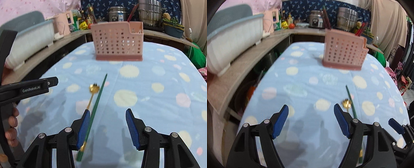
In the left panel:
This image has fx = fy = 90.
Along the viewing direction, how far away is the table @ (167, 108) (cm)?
Roughly 16.4 centimeters.
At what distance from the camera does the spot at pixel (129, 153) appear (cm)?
About 11.7 centimeters from the camera.
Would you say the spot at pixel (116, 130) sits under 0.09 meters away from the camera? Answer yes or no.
no
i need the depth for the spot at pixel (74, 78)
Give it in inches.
It's roughly 11.6 inches from the lens.
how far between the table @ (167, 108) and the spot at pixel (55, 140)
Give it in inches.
roughly 8.2 inches
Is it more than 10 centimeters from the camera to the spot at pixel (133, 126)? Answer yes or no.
no
